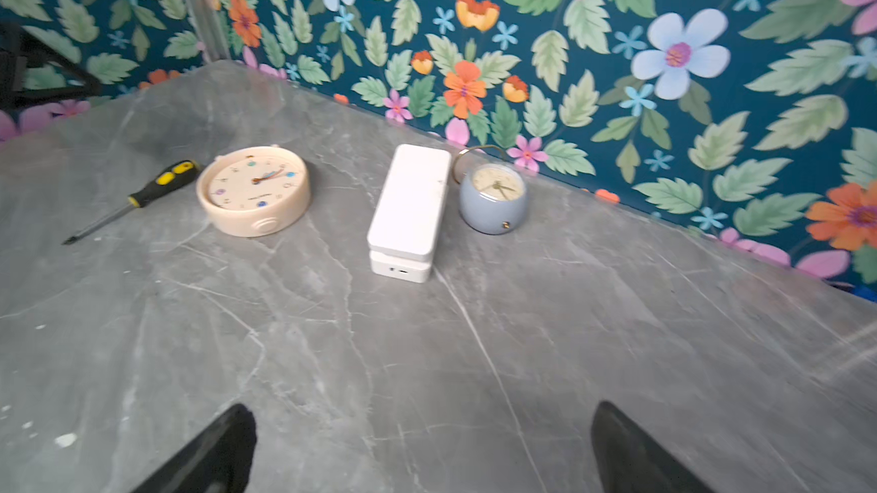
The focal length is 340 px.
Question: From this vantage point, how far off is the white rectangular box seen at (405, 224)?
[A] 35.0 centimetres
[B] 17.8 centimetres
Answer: A

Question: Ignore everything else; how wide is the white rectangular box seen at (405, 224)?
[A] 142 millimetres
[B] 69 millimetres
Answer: B

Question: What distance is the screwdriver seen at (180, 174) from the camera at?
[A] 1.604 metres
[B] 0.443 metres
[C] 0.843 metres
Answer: B

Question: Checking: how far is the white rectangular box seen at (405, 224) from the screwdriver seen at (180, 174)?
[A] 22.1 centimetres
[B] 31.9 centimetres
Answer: B

